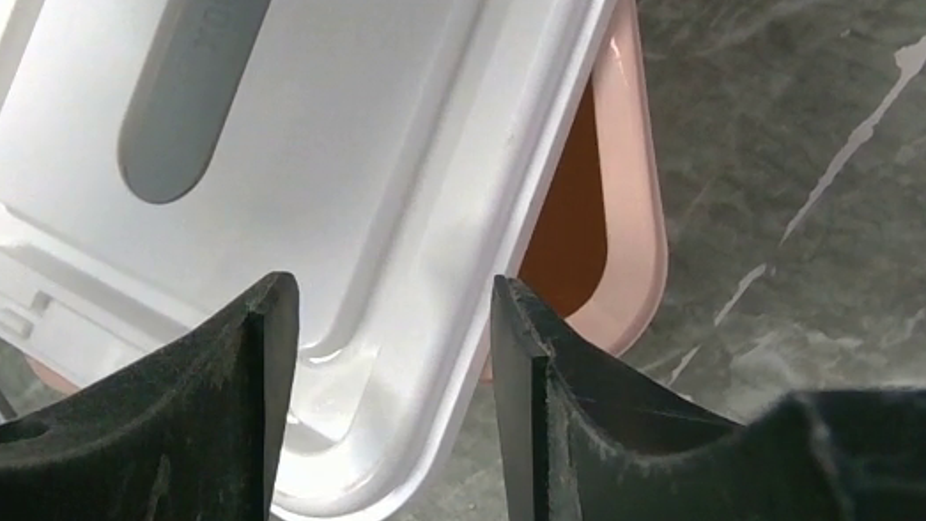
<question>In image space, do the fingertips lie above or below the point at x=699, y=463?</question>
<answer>Above</answer>
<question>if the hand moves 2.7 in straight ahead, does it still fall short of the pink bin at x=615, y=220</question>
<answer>No</answer>
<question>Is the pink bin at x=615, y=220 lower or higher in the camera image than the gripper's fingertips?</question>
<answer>Higher</answer>
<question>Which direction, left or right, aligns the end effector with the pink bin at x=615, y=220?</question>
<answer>right</answer>
